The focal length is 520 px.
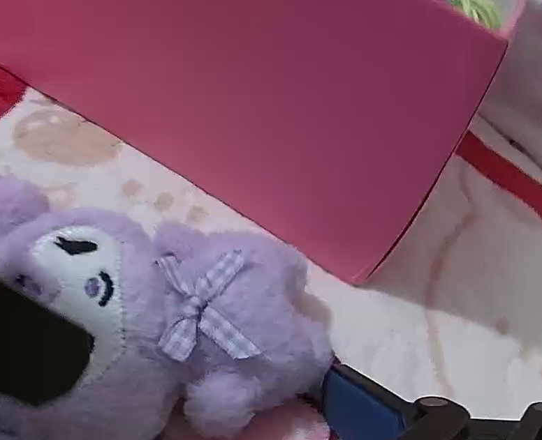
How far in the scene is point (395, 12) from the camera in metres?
0.13

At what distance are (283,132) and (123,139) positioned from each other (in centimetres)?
8.0

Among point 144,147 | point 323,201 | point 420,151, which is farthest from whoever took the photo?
point 144,147

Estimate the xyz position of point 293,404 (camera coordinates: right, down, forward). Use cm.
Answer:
(0.8, 5.4, 14.8)

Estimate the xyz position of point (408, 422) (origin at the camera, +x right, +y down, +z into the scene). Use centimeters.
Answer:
(2.8, 3.8, 9.4)

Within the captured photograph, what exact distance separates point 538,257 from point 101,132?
21.3 cm

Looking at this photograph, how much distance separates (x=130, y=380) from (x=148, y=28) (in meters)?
0.12

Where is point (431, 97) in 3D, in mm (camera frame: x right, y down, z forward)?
(45, -33, 135)

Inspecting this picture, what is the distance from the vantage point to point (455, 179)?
25.4 centimetres

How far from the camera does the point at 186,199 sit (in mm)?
198

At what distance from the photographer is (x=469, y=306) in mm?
196

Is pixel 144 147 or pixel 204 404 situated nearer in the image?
pixel 204 404

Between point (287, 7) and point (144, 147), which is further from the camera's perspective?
point (144, 147)

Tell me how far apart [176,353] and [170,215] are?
0.257 feet

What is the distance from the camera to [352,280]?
0.616 ft

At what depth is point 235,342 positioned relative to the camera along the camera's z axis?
0.13m

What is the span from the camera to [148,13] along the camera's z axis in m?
0.17

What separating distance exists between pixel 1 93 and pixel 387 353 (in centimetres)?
20.3

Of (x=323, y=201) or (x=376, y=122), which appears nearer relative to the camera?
(x=376, y=122)

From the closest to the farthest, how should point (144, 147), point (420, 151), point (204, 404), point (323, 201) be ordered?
1. point (204, 404)
2. point (420, 151)
3. point (323, 201)
4. point (144, 147)

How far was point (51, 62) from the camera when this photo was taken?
20.7 centimetres

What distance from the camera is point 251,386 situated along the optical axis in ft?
0.42

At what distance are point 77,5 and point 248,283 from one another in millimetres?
128
